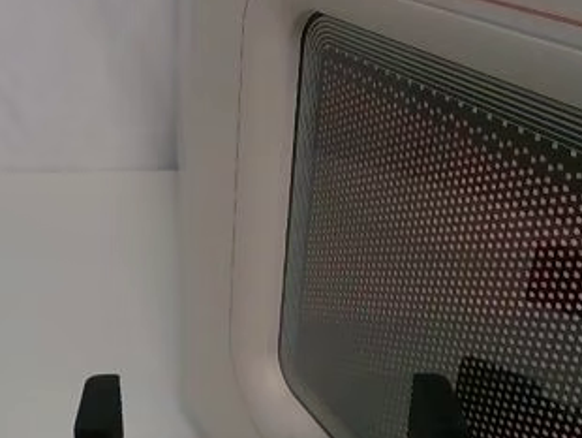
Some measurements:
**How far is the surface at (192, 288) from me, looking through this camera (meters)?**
0.288 m

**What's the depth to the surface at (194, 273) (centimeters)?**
28.3 cm

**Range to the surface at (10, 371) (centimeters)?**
36.1 cm

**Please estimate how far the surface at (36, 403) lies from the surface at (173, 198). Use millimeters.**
213 mm

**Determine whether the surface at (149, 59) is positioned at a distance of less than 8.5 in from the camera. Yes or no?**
no

